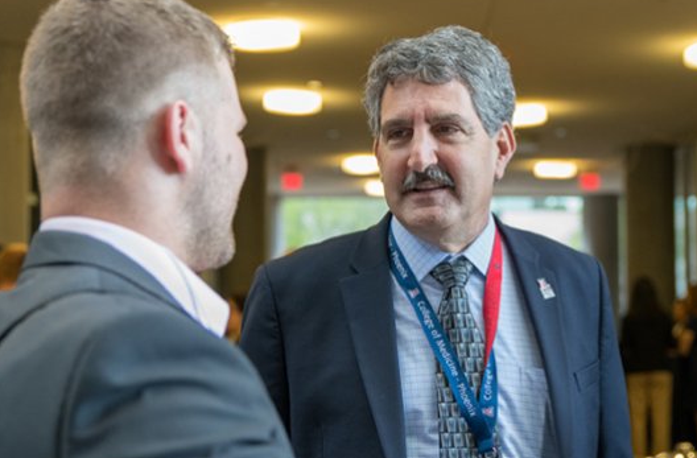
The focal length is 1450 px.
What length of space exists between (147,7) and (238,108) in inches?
6.6

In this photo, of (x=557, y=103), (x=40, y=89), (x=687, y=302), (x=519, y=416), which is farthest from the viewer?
(x=557, y=103)

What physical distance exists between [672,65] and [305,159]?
30.5 ft

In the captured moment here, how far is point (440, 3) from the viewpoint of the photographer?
10987mm

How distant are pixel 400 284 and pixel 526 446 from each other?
39 centimetres

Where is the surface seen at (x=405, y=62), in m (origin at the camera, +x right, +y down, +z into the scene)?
(0.11, -0.31, 2.72)

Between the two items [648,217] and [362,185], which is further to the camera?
[362,185]

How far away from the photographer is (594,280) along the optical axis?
9.37 ft

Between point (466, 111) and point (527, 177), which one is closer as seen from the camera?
point (466, 111)

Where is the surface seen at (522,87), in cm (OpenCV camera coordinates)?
(183, -149, 1531)

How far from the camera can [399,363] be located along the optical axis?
2.61 m

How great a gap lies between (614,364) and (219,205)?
4.77 feet

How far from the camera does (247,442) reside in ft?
4.02

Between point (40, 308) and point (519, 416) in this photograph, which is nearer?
point (40, 308)

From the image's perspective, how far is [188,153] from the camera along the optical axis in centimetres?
146

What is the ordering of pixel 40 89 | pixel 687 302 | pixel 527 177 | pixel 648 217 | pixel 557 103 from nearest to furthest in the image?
1. pixel 40 89
2. pixel 687 302
3. pixel 557 103
4. pixel 648 217
5. pixel 527 177

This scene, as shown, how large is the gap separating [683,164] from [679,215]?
0.78m

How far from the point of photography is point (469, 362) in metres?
2.59

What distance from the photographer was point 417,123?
2707 mm

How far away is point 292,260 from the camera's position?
2830mm

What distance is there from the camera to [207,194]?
4.95 ft

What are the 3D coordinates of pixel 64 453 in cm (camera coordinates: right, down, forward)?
(-24, 19, 121)

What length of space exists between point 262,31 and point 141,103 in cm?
985
